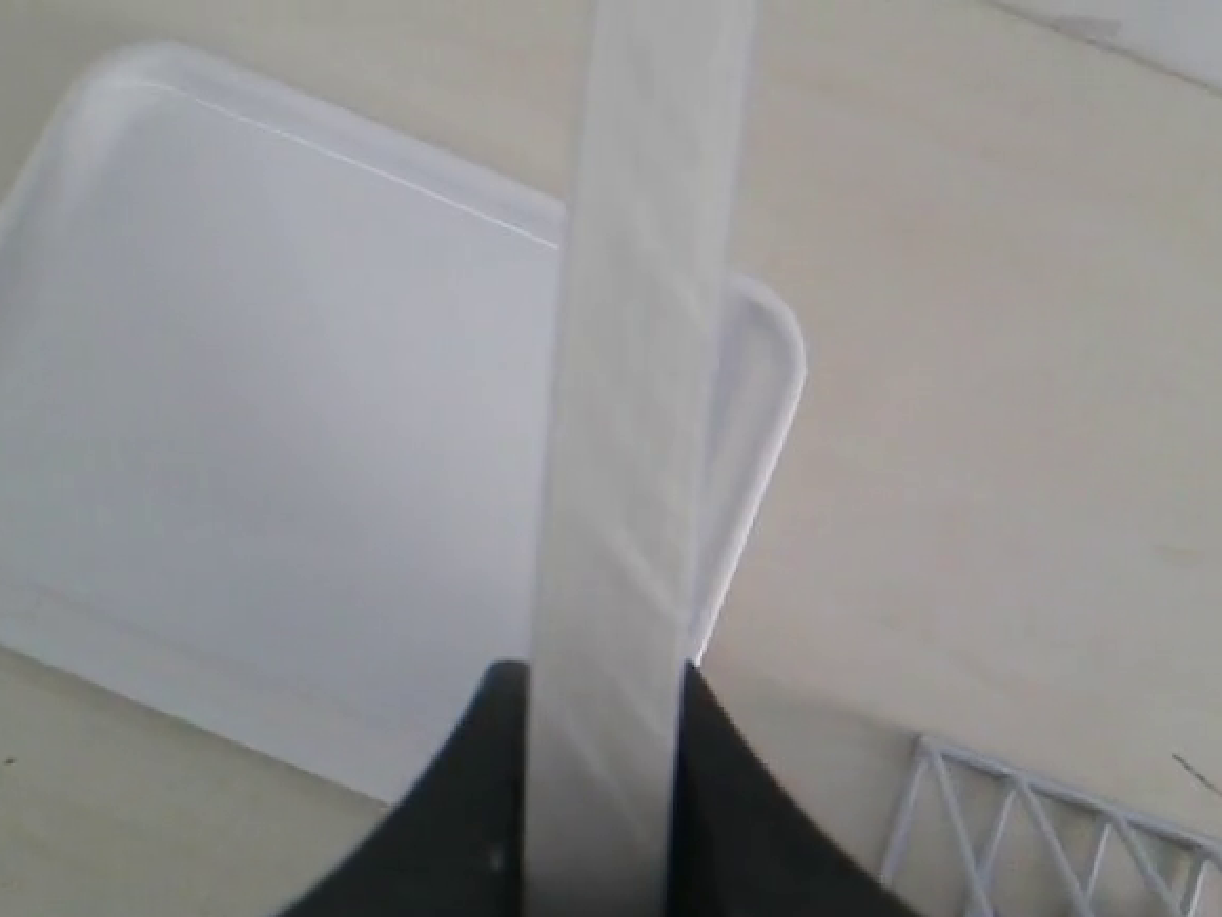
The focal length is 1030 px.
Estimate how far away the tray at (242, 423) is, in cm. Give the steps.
Physical size ~ 19.9 cm
Edge pixels: (143, 701), (379, 127)
Size in pixels = sqrt((379 - 143)**2 + (701 - 127)**2) = 621 px
Depth = focal length * physical size / size in pixels = 1030 * 19.9 / 621 = 33.0 cm
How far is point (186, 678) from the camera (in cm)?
31.5
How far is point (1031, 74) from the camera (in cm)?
37.7
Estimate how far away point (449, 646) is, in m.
0.324
